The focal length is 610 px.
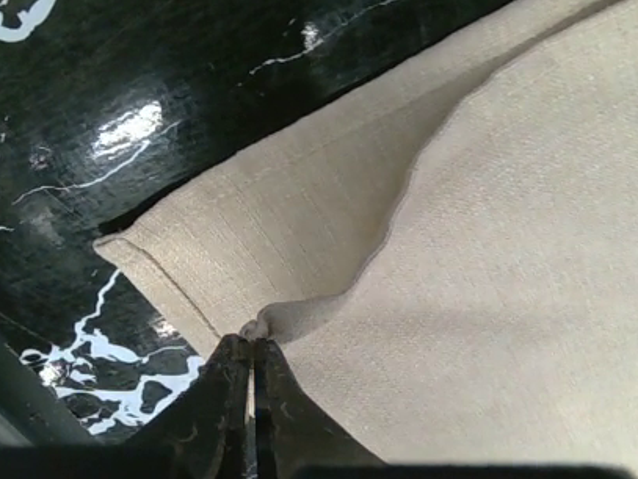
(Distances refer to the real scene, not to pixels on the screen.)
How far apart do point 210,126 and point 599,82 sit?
0.103 meters

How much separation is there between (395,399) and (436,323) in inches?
1.49

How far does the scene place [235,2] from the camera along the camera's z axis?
14.7 centimetres

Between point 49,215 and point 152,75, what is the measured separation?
0.052 meters

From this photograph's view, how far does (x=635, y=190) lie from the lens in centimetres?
18.8

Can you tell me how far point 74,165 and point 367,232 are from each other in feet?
0.282

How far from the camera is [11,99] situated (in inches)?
5.98

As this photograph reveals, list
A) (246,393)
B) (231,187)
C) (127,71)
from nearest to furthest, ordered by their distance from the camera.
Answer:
(246,393) < (127,71) < (231,187)

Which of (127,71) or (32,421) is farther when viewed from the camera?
(32,421)

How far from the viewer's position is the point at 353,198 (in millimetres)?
178

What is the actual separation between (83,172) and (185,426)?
10.2cm

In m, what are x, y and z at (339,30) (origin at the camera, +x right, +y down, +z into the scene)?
(0.005, -0.051, 0.154)

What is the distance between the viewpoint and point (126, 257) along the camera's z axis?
0.180 m

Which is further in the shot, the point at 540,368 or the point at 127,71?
the point at 540,368

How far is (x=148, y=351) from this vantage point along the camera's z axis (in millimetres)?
204

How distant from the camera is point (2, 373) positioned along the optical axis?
205 mm

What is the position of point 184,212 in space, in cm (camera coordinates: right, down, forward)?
(-3.9, -0.8, 17.5)

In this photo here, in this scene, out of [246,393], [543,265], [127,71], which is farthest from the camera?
[543,265]

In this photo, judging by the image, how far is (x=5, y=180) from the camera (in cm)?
16.3

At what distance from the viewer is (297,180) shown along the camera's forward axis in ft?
0.571

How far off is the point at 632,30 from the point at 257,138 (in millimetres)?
98

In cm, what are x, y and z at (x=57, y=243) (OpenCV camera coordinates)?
(-7.8, 0.1, 17.6)
